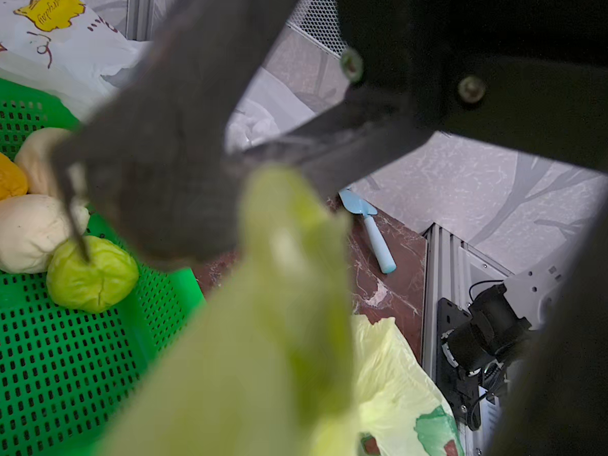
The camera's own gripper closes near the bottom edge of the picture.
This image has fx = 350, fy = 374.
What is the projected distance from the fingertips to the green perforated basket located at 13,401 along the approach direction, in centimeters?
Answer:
13.7
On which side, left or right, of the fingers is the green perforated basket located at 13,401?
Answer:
left
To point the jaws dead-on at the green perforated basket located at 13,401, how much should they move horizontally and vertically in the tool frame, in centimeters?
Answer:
24.7 to the left, then 13.9 down
